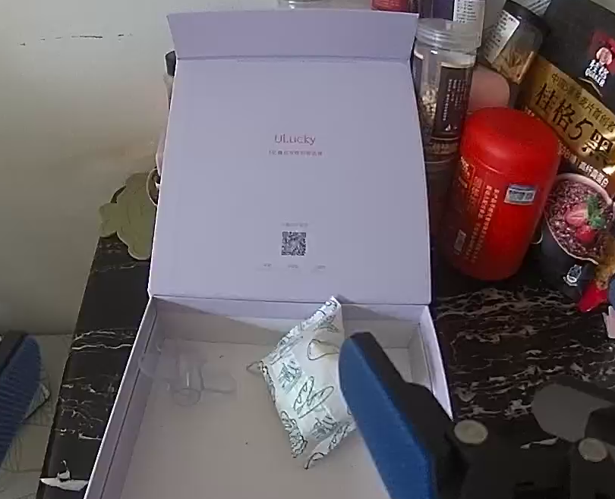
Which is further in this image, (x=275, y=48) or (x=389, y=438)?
(x=275, y=48)

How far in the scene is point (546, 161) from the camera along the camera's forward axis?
1.252ft

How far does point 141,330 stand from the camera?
33.0 cm

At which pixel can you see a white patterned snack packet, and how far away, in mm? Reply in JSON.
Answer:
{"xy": [309, 396], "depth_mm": 310}

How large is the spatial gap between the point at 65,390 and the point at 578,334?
48.8 centimetres

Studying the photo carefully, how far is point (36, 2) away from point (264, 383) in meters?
0.471

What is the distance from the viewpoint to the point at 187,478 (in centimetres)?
29.7

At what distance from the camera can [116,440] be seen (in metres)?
0.276

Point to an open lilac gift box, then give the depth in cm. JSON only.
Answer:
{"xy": [123, 449], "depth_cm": 28.8}

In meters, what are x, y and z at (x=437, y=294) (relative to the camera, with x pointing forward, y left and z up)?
(0.456, -0.132, -0.046)

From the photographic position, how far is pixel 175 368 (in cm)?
36.6

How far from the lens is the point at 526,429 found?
1.129ft

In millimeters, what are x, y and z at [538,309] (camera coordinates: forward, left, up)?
(444, -245, -65)

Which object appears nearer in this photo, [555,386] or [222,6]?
[555,386]

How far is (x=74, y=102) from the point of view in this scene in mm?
498

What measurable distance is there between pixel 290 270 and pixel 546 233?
0.292m

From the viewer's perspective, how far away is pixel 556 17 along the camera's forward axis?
43.2 cm

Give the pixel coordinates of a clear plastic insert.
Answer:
(187,373)

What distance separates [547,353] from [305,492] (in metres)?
0.262

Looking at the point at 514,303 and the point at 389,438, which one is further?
the point at 514,303

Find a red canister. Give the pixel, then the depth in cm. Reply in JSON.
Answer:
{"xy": [499, 191], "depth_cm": 39.9}
